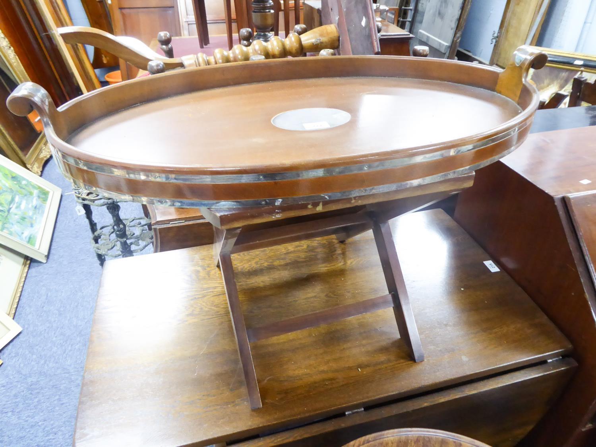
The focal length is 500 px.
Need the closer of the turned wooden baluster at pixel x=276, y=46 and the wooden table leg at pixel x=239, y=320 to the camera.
The wooden table leg
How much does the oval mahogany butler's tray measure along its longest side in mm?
Roughly 634 mm
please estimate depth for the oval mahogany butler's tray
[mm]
Roughly 656 mm
